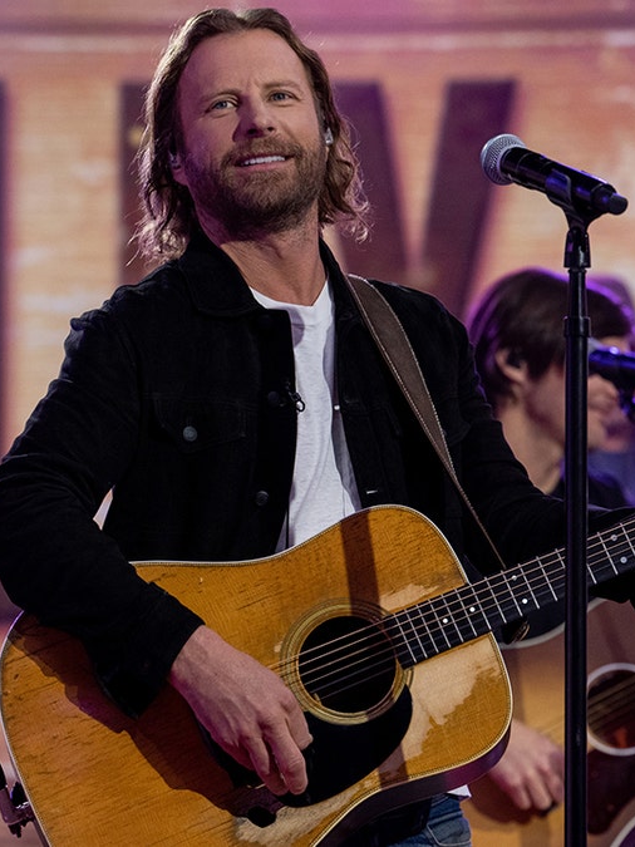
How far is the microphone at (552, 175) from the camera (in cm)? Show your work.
Edge pixels: (483, 146), (620, 214)
Physical size across the line of sight ~ 24.9 cm
Size in the image = sqrt((620 - 483)**2 + (214 - 146)**2) = 153 px
Focal length ~ 2840 px
Depth = focal length * physical size / size in the image = 2840 * 24.9 / 153 = 462.2 cm
